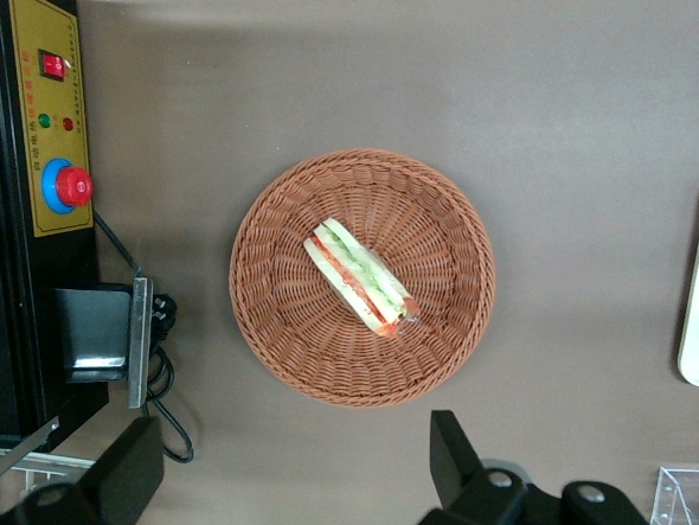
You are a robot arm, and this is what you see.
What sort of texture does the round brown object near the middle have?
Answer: It has a woven, wicker-like texture.
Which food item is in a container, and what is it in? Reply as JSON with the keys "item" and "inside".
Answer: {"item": "sandwich", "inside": "basket"}
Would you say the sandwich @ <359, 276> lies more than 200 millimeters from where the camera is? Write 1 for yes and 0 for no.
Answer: 1
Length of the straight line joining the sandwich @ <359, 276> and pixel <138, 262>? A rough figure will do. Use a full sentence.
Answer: The Euclidean distance from the sandwich @ <359, 276> to pixel <138, 262> measures 297 millimeters.
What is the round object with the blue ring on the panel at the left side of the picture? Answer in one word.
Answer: Button
